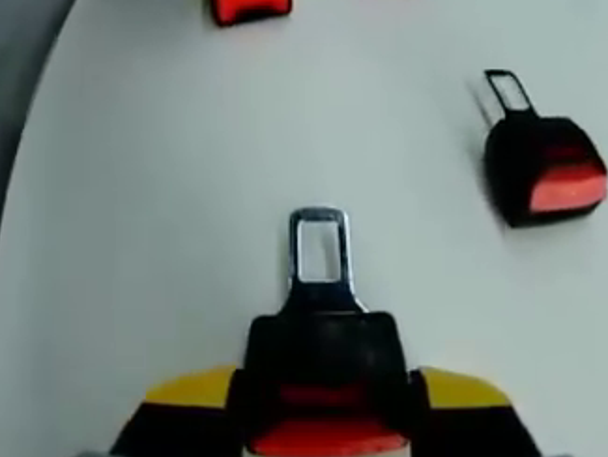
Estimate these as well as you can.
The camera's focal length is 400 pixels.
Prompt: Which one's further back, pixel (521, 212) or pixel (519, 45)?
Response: pixel (519, 45)

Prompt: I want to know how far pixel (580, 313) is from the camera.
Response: about 13.5cm

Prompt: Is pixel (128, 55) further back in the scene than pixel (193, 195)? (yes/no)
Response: yes

